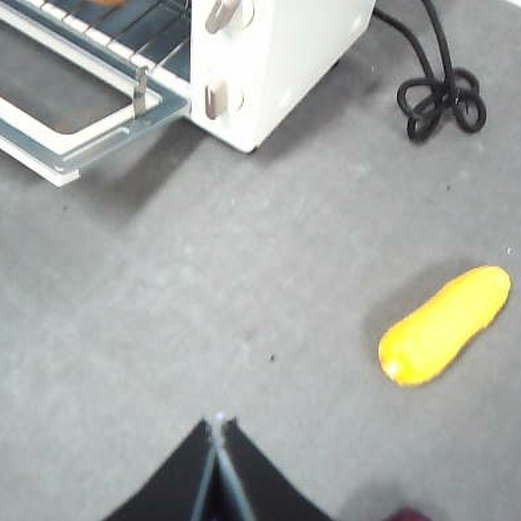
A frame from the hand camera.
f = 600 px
At what distance from the camera does the yellow fruit at (416, 349) appear?
Roughly 17 in.
Would the yellow fruit at (416, 349) make it through a 3.7 in-wide passage? (Y/N)
Y.
